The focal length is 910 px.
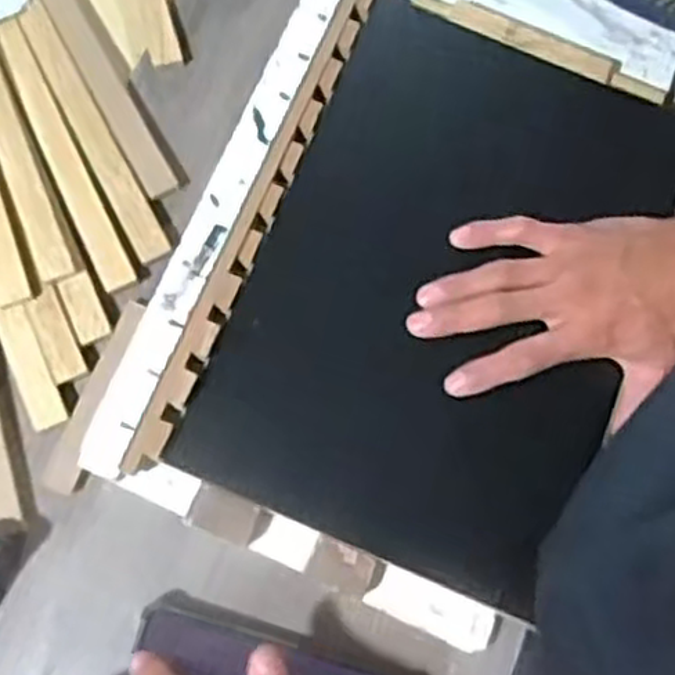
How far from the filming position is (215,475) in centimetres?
51.2

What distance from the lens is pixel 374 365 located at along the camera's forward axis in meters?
0.54

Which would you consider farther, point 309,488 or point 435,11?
point 435,11

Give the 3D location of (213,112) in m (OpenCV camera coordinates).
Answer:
(-0.083, -0.151, 0.601)

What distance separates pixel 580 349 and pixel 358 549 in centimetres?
16.9

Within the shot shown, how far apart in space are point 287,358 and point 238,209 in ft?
0.31

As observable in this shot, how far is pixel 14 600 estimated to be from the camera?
0.52 m

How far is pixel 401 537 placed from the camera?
51.9cm

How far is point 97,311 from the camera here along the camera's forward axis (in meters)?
0.55

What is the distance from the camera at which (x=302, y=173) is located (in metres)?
0.56

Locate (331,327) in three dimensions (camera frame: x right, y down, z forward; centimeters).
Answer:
(-0.4, -0.7, 54.3)

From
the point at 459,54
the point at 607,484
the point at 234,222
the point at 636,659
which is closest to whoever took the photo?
the point at 636,659

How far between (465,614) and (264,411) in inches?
6.38

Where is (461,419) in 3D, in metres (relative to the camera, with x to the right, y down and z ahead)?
(0.071, 0.047, 0.535)

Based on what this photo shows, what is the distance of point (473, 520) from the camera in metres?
0.53

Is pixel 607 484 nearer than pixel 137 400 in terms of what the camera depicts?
Yes

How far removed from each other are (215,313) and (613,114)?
29.2 centimetres

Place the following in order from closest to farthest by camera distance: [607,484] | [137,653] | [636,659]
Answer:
[636,659] → [607,484] → [137,653]

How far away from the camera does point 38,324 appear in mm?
541

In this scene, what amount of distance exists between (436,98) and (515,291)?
0.479 feet

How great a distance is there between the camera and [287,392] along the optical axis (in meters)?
0.53

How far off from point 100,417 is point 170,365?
0.05m

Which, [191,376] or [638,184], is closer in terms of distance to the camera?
[191,376]
